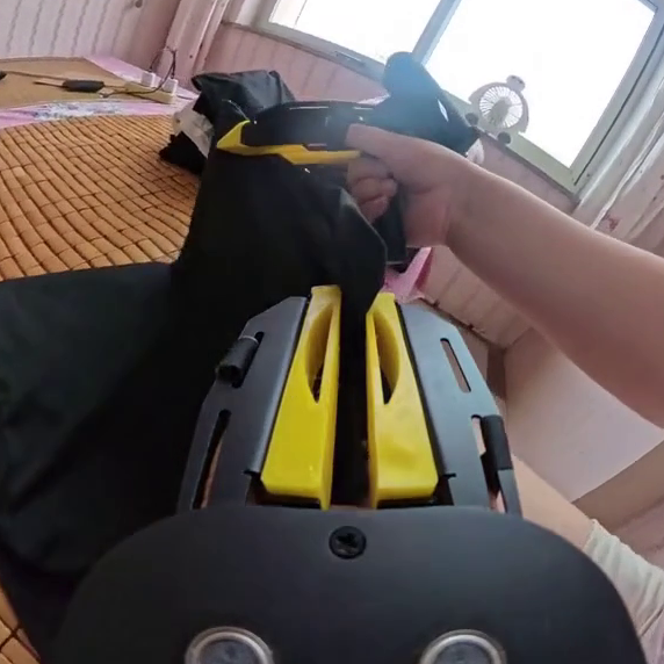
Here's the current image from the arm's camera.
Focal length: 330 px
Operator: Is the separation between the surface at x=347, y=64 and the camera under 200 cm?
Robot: yes
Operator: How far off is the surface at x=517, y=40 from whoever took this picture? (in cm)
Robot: 99.5 cm
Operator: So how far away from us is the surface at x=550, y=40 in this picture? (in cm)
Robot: 92.2 cm
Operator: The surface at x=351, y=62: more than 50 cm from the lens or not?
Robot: yes
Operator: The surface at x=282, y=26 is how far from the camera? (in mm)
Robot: 1310 mm
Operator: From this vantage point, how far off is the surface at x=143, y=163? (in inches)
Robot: 21.3 in
